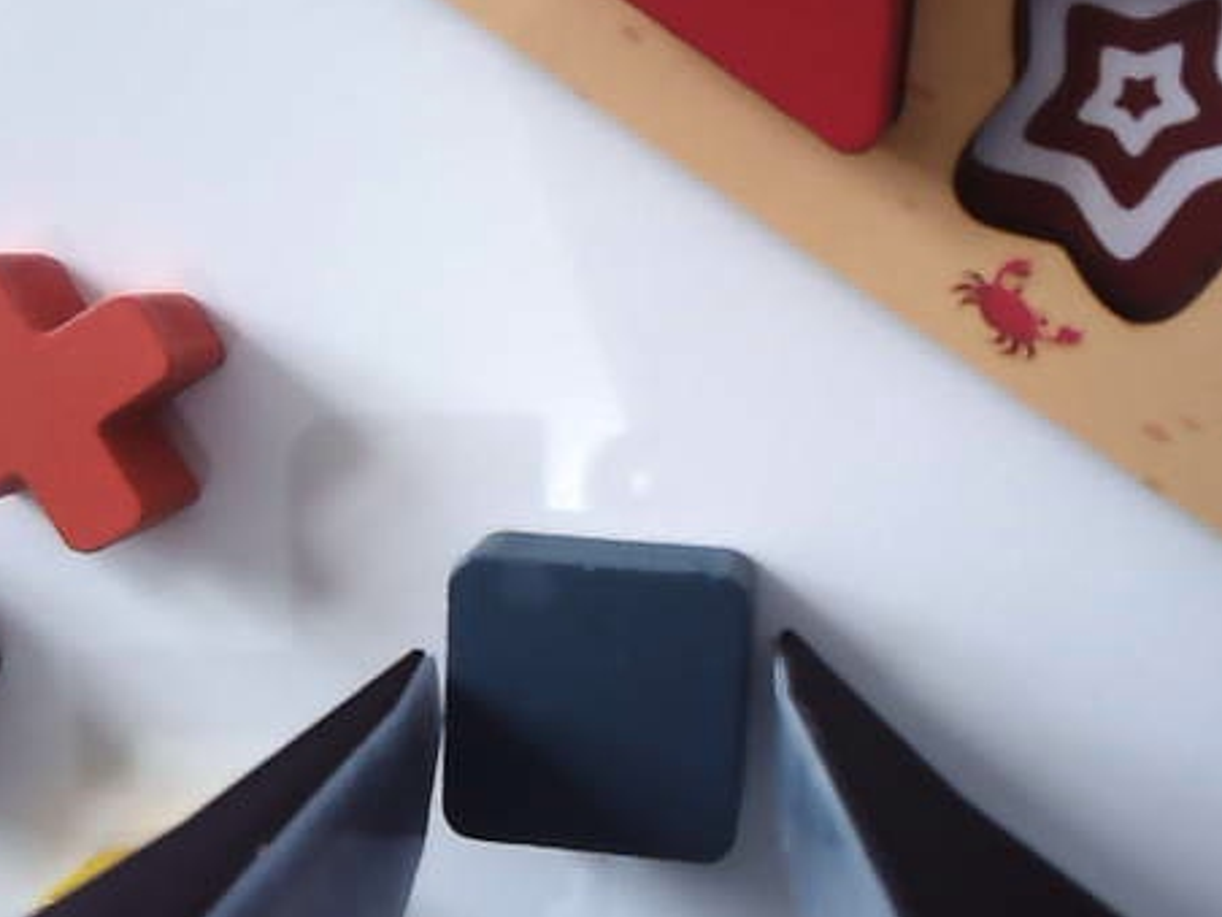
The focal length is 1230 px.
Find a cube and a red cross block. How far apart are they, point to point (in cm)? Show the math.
Cube: at (596, 704), depth ≈ 13.1 cm
Red cross block: at (68, 380), depth ≈ 13.3 cm
Difference across the image ≈ 6.7 cm
Depth difference = 13.3 - 13.1 = 0.2 cm
Distance = √(difference across the image² + depth difference²) = √(6.7² + 0.2²) = 6.7 cm
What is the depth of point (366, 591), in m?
0.147
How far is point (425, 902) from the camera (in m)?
0.159
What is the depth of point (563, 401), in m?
0.139
